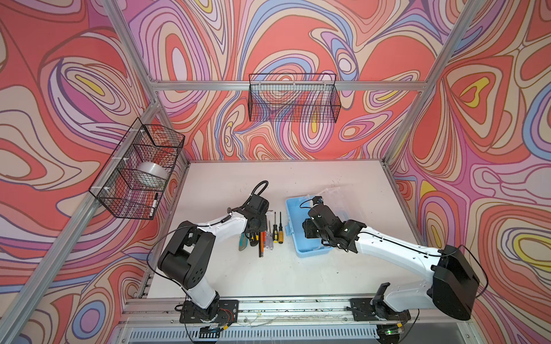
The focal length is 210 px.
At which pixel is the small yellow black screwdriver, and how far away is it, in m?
(275, 226), 0.957 m
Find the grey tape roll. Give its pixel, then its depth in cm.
(149, 174), 70.7 cm
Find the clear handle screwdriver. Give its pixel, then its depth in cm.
(269, 237), 92.5 cm
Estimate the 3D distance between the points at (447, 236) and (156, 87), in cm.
135.0
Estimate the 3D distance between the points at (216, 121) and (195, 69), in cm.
25.9
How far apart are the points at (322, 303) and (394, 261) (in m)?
0.388
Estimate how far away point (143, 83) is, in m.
0.887
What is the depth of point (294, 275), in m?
0.837
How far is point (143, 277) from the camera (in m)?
0.869
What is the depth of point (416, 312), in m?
0.686
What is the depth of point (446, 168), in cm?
82.7
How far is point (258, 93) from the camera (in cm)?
99.0
